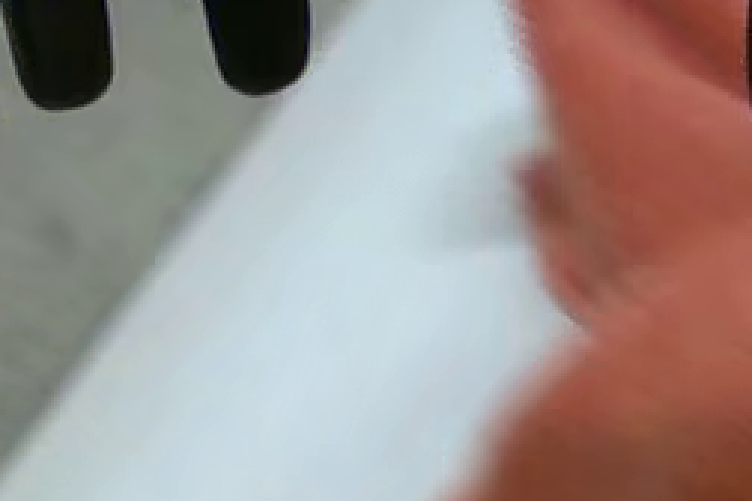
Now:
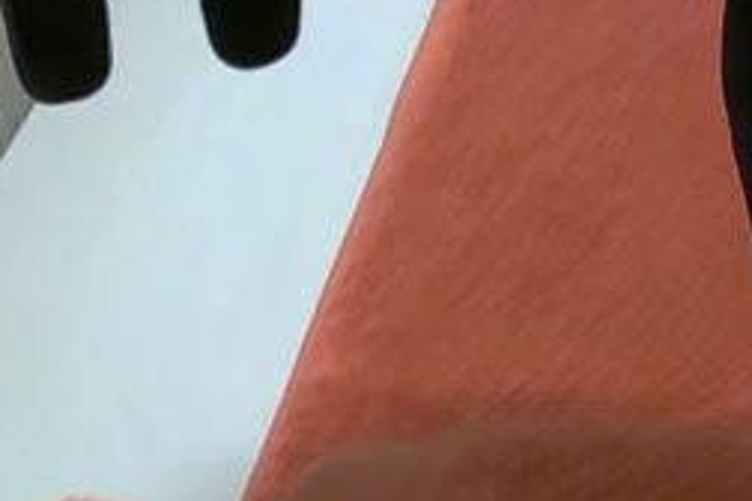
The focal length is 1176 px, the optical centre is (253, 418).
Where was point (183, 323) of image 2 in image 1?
out of view
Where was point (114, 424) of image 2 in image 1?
out of view
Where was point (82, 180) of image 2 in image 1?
out of view
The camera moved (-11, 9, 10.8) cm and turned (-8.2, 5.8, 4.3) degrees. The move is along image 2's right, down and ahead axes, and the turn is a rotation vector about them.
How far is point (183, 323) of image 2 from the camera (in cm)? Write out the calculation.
Match in image 1: out of view, so can't triangulate
Depth by eye: about 38.1 cm
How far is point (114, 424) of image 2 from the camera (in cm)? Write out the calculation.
Match in image 1: out of view, so can't triangulate
Depth by eye: about 37.9 cm
